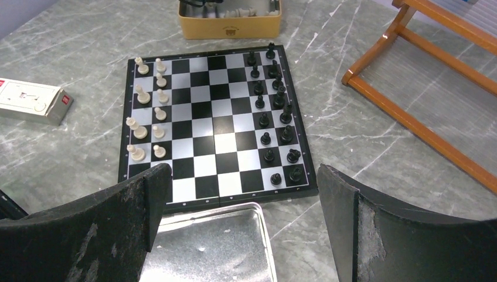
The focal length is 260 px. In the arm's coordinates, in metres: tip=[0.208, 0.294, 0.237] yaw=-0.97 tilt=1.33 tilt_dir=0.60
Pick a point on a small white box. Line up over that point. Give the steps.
Small white box: pixel (33, 102)
Going straight down, the gripper lands at: (247, 225)
Error right in the picture ≈ -0.335 m
Error up in the picture ≈ 0.175 m
Picture right, in the arm's axes = (cos(yaw), sin(yaw)) = (cos(-0.97), sin(-0.97)) = (0.565, -0.825)
Picture up, in the arm's axes = (-sin(yaw), cos(yaw)) = (0.825, 0.565)
Move = error right × picture right + error up × picture up = -0.335 × (0.565, -0.825) + 0.175 × (0.825, 0.565) = (-0.045, 0.375) m
Target = tip + move = (0.208, 0.294) + (-0.045, 0.375) = (0.163, 0.669) m
Distance to move = √((-0.045)² + 0.375²) = 0.378 m
Lined up before the move (within 0.02 m)? 0.378 ≥ 0.02, so no
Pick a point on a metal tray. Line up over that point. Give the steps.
Metal tray: pixel (211, 244)
Going straight down, the gripper lands at: (247, 225)
Error right in the picture ≈ -0.048 m
Error up in the picture ≈ -0.024 m
Picture right, in the arm's axes = (cos(yaw), sin(yaw)) = (cos(-0.97), sin(-0.97)) = (0.565, -0.825)
Picture up, in the arm's axes = (-sin(yaw), cos(yaw)) = (0.825, 0.565)
Move = error right × picture right + error up × picture up = -0.048 × (0.565, -0.825) + (-0.024) × (0.825, 0.565) = (-0.047, 0.026) m
Target = tip + move = (0.208, 0.294) + (-0.047, 0.026) = (0.161, 0.320) m
Distance to move = √((-0.047)² + 0.026²) = 0.054 m
Lined up before the move (within 0.02 m)? 0.054 ≥ 0.02, so no
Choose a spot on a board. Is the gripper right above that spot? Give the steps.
Board: pixel (213, 145)
Going straight down, the gripper lands at: (247, 225)
Error right in the picture ≈ -0.053 m
Error up in the picture ≈ 0.114 m
Picture right, in the arm's axes = (cos(yaw), sin(yaw)) = (cos(-0.97), sin(-0.97)) = (0.565, -0.825)
Picture up, in the arm's axes = (-sin(yaw), cos(yaw)) = (0.825, 0.565)
Move = error right × picture right + error up × picture up = -0.053 × (0.565, -0.825) + 0.114 × (0.825, 0.565) = (0.064, 0.108) m
Target = tip + move = (0.208, 0.294) + (0.064, 0.108) = (0.272, 0.402) m
Distance to move = √(0.064² + 0.108²) = 0.126 m
Lined up (within 0.02 m)? 0.126 ≥ 0.02, so no
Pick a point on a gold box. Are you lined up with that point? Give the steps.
Gold box: pixel (259, 26)
Going straight down, the gripper lands at: (247, 225)
Error right in the picture ≈ 0.019 m
Error up in the picture ≈ 0.350 m
Picture right, in the arm's axes = (cos(yaw), sin(yaw)) = (cos(-0.97), sin(-0.97)) = (0.565, -0.825)
Picture up, in the arm's axes = (-sin(yaw), cos(yaw)) = (0.825, 0.565)
Move = error right × picture right + error up × picture up = 0.019 × (0.565, -0.825) + 0.350 × (0.825, 0.565) = (0.299, 0.182) m
Target = tip + move = (0.208, 0.294) + (0.299, 0.182) = (0.507, 0.476) m
Distance to move = √(0.299² + 0.182²) = 0.350 m
Lined up (within 0.02 m)? 0.350 ≥ 0.02, so no
